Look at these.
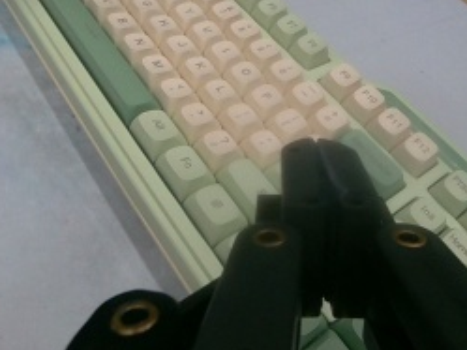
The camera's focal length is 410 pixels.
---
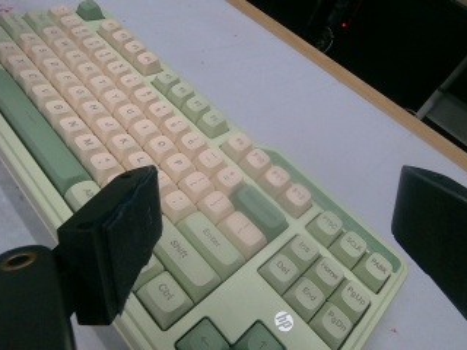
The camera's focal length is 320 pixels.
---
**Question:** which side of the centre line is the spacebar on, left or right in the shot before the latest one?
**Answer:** left

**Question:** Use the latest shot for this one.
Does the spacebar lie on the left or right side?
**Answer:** left

